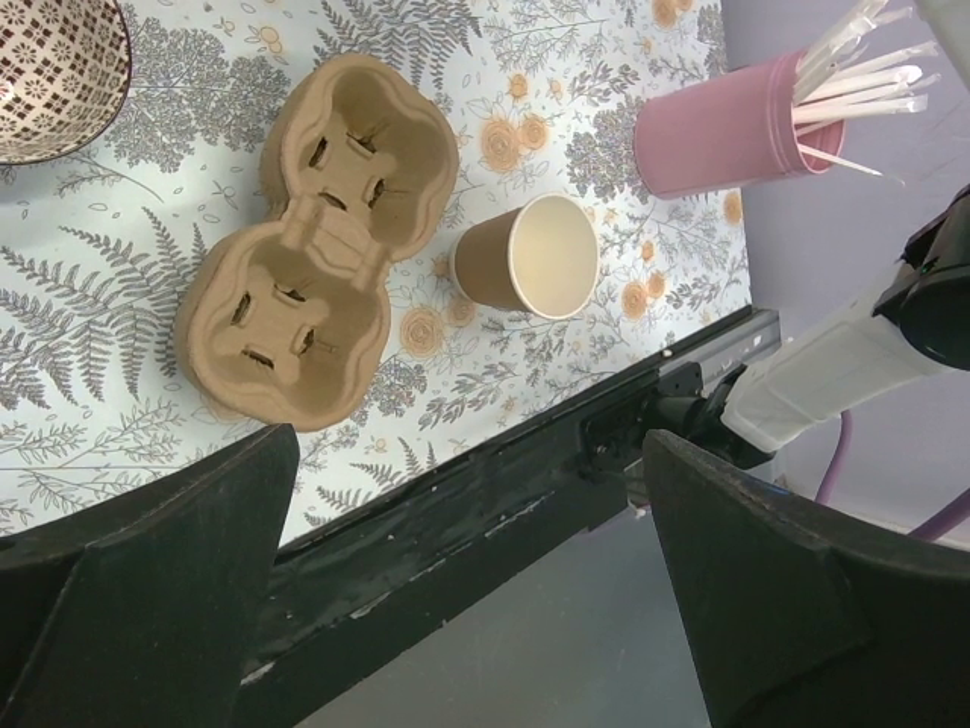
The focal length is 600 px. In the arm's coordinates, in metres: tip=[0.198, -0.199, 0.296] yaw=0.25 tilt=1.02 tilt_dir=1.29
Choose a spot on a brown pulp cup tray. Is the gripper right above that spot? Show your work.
Brown pulp cup tray: pixel (284, 314)
Going straight down, the gripper lands at: (224, 390)
Offset right in the picture ≈ 0.048 m
Offset up in the picture ≈ 0.041 m
Picture right, in the arm's axes = (cos(yaw), sin(yaw)) = (cos(0.25), sin(0.25)) = (0.969, 0.247)
Picture up, in the arm's axes = (-sin(yaw), cos(yaw)) = (-0.247, 0.969)
Move = offset right × picture right + offset up × picture up = 0.048 × (0.969, 0.247) + 0.041 × (-0.247, 0.969) = (0.036, 0.052) m
New position = tip + move = (0.198, -0.199) + (0.036, 0.052) = (0.234, -0.147) m
Length of the move = √(0.036² + 0.052²) = 0.063 m
Lined up (within 0.02 m)? 0.063 ≥ 0.02, so no
